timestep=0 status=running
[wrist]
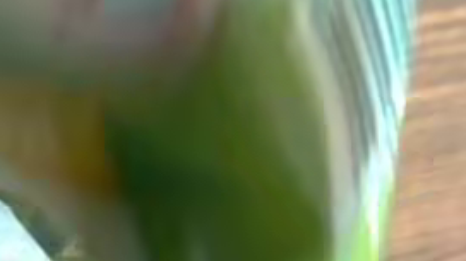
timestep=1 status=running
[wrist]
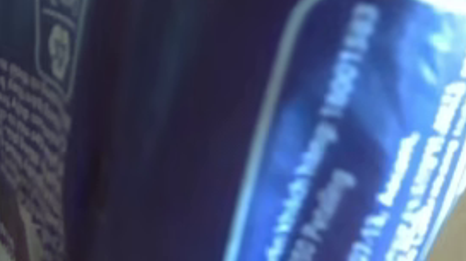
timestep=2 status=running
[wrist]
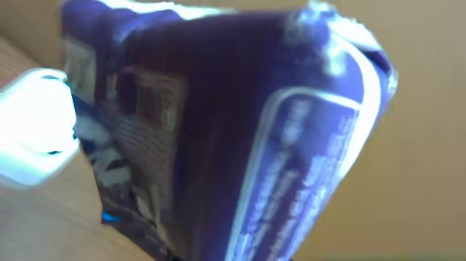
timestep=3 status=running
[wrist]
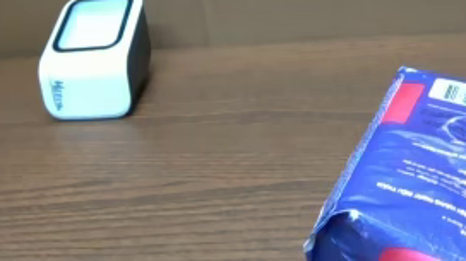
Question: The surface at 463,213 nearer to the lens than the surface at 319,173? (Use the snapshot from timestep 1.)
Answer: No

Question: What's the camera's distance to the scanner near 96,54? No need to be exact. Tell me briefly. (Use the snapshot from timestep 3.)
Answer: Roughly 52 centimetres.

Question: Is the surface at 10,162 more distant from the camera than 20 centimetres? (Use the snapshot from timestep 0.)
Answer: No

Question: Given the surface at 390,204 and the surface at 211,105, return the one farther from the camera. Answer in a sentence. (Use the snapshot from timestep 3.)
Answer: The surface at 211,105 is deeper.

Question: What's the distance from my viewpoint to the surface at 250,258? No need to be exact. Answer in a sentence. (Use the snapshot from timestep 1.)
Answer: That's 6 centimetres.

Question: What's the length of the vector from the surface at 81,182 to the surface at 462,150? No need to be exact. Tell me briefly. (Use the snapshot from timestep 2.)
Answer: Around 60 centimetres.

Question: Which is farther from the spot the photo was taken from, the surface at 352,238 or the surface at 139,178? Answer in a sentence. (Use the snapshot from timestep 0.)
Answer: The surface at 352,238 is the farther one.

